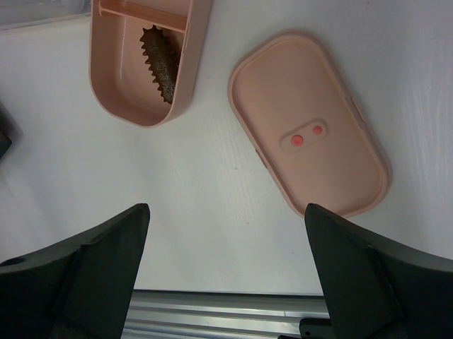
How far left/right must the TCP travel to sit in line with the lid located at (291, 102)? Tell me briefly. Should be 61 mm right.
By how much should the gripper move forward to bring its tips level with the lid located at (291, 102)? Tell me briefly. About 135 mm, forward only.
